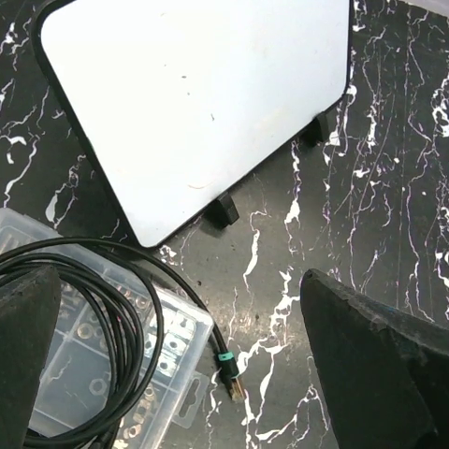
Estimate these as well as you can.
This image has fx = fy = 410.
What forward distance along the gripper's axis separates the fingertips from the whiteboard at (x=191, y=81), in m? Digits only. 0.194
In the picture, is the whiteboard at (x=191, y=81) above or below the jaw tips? above
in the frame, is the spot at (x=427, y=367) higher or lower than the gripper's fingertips lower
